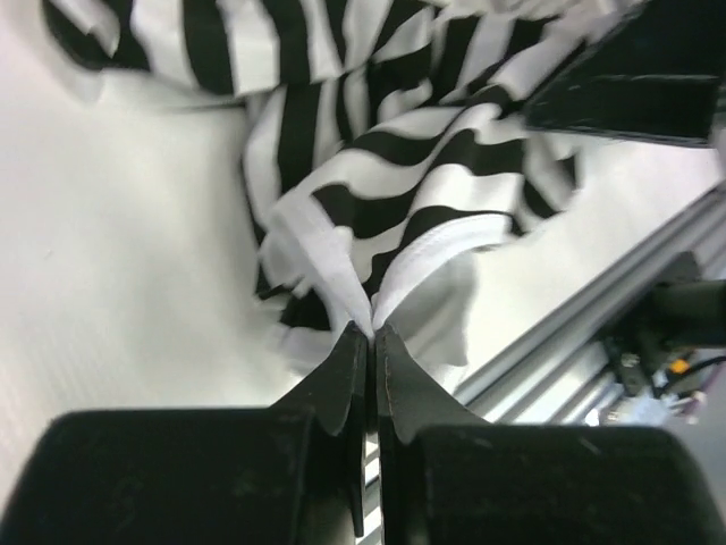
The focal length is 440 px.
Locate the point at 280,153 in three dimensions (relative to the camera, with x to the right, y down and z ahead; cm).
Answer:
(-4.4, -6.0, 22.1)

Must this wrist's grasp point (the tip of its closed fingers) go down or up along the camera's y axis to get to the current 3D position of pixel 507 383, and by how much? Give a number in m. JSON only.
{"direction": "down", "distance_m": 0.062}

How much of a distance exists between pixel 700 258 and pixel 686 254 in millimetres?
46

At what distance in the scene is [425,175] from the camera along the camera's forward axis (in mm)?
195

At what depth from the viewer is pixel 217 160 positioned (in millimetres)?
233

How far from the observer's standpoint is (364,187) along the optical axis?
19.9 cm

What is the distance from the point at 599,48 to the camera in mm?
189

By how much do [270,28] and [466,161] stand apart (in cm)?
10.5

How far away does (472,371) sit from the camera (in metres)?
0.310

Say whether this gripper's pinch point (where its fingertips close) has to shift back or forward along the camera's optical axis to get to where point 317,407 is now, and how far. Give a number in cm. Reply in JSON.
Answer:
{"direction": "back", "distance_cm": 7.0}

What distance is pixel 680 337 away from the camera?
405 millimetres

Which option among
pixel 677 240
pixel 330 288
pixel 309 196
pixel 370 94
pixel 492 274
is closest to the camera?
pixel 330 288

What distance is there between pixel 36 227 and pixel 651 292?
1.591 feet

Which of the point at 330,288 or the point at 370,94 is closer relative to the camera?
the point at 330,288

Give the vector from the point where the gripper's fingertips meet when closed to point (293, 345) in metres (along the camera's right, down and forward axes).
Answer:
(-0.034, 0.012, 0.044)

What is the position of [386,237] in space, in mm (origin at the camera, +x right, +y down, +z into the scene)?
(8, -16, 201)

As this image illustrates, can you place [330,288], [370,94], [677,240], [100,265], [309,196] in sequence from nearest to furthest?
[330,288], [309,196], [100,265], [370,94], [677,240]

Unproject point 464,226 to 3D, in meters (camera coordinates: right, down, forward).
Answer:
(0.038, -0.018, 0.176)

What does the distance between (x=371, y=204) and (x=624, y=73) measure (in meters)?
0.121

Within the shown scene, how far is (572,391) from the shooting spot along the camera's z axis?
36.3cm

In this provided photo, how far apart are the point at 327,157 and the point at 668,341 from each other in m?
0.378

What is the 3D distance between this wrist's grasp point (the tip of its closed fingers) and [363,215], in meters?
0.066

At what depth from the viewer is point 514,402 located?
32.8 cm

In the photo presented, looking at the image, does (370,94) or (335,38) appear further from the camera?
(370,94)

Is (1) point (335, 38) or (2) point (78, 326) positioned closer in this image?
(2) point (78, 326)

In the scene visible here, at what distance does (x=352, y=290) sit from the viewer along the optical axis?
149 mm

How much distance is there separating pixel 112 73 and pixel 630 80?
236 millimetres
